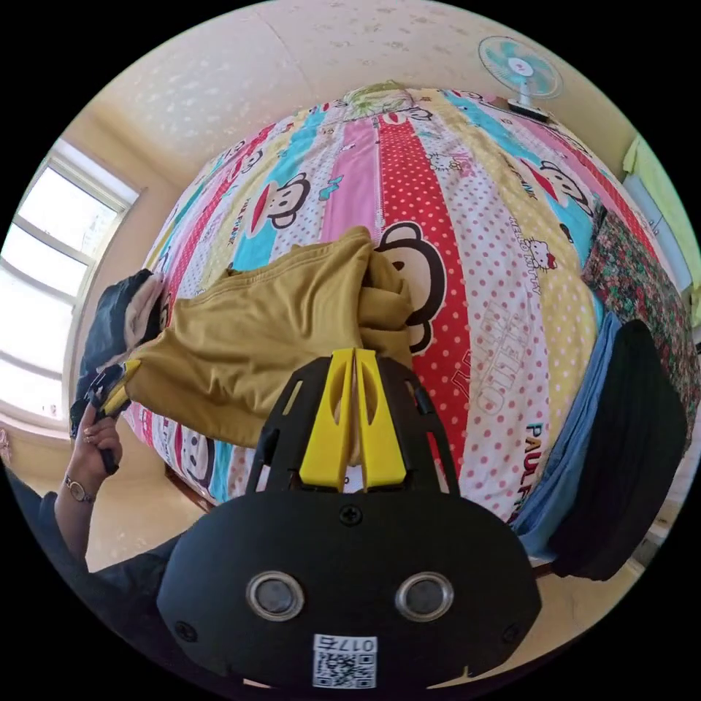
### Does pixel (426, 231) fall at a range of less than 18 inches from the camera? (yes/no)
Yes

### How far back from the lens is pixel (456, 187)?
The z-distance from the camera to pixel (456, 187) is 9.8 inches.

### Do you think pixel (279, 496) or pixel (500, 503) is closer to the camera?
When pixel (279, 496) and pixel (500, 503) are compared by distance to the camera, the closer is pixel (279, 496).

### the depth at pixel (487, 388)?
The distance between the lens and pixel (487, 388) is 7.6 inches.

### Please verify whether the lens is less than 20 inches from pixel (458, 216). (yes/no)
Yes

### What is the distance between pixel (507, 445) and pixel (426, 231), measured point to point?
The straight-line distance between pixel (507, 445) and pixel (426, 231) is 11.5 inches.

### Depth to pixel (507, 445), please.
Pixel (507, 445) is at a depth of 6.7 inches.

